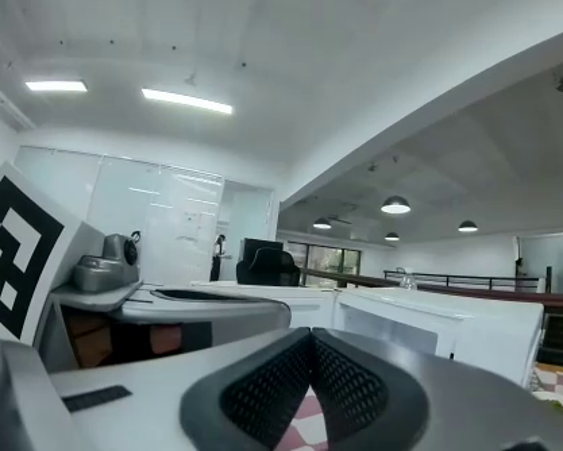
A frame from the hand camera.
Q: Need the farther of the surface at (317, 322) and the surface at (303, 239) from the camera.
A: surface at (303, 239)
Q: Need the farther of the surface at (312, 223) and the surface at (500, 170) from the camera.
A: surface at (312, 223)
Q: Need the farther of the surface at (243, 150) and the surface at (350, 93) from the camera.
A: surface at (243, 150)
Q: The surface at (320, 304) — depth? Answer in feet.
A: 1.6
Q: Estimate the true distance between the surface at (350, 93) and the surface at (312, 223). Answer in feet.
A: 12.9
